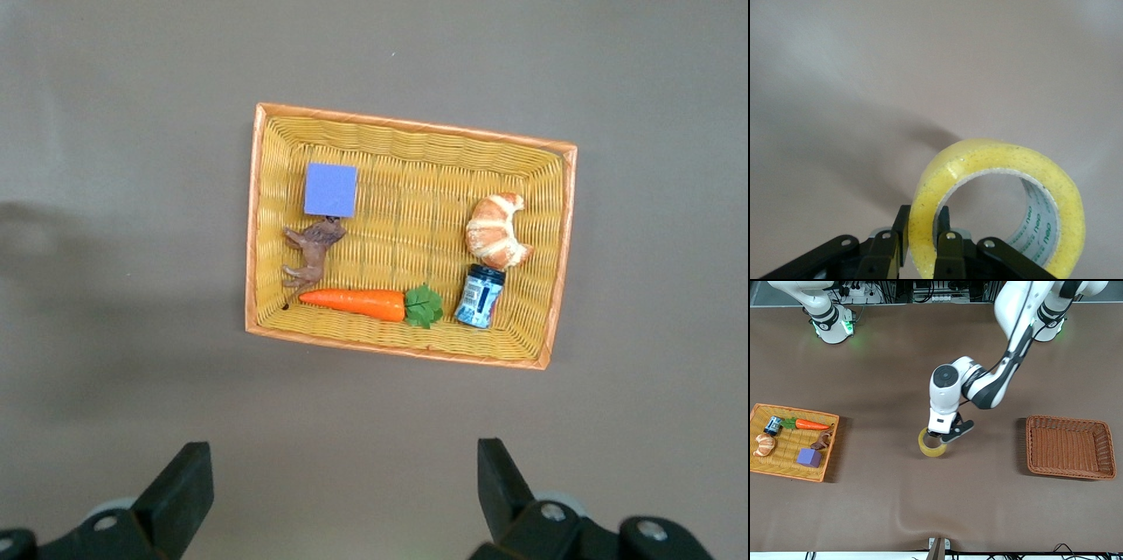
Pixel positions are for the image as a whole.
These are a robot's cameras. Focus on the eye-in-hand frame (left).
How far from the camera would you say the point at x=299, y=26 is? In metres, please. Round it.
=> 0.57
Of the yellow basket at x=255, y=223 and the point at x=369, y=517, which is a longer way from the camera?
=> point at x=369, y=517
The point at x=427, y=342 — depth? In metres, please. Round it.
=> 0.59
